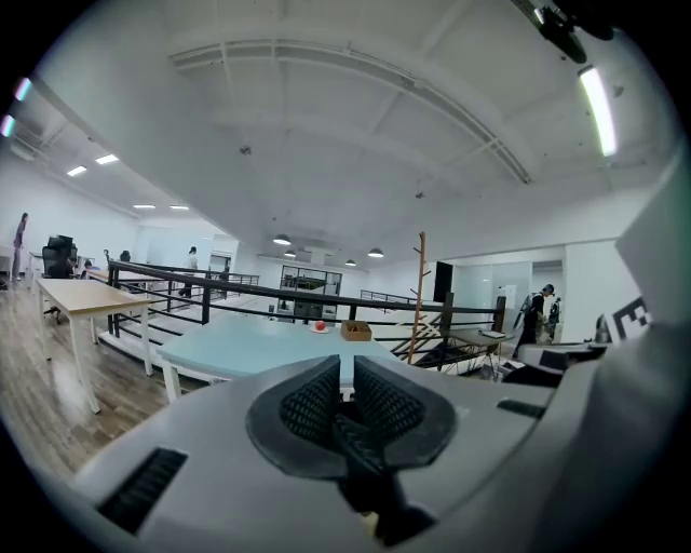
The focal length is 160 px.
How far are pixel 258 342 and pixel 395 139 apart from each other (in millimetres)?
3462

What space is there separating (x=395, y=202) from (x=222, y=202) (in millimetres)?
4612

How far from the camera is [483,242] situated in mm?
3067

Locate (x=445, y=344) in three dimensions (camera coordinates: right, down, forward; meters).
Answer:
(1.407, 0.965, 1.988)

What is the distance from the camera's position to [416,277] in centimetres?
622.3

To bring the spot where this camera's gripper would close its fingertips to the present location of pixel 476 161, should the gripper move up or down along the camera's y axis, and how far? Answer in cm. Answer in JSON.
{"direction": "up", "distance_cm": 223.2}

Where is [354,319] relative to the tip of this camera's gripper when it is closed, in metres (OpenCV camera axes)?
(0.088, 0.390, 1.510)

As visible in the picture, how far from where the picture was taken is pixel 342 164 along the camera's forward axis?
3189mm

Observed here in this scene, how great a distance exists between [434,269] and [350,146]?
458.7 cm

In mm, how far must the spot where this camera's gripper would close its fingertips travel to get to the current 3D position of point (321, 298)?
1516

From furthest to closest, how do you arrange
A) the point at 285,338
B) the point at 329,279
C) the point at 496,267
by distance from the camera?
the point at 329,279
the point at 496,267
the point at 285,338

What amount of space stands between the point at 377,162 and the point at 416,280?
463.6 centimetres

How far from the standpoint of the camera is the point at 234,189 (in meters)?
3.485

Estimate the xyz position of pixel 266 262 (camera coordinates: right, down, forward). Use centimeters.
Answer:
(-415.4, -66.0, 807.2)

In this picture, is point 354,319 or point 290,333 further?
point 354,319

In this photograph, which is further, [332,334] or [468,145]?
[468,145]

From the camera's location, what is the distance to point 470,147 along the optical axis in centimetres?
198.7

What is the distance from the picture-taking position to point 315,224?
6.309m

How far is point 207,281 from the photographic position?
4.061 feet

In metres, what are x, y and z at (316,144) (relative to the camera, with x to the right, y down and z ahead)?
(-0.547, -2.541, 2.630)

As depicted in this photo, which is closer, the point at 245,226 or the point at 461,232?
the point at 461,232

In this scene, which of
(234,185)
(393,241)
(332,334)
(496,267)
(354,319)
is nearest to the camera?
(332,334)

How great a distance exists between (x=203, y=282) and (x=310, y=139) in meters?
3.011

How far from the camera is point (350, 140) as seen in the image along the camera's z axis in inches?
98.44

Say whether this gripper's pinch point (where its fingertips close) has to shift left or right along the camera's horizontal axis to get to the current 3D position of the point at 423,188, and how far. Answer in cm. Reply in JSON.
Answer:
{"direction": "right", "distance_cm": 193.2}

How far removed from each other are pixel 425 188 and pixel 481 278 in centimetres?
375.9

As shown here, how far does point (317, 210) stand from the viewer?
525.8 cm
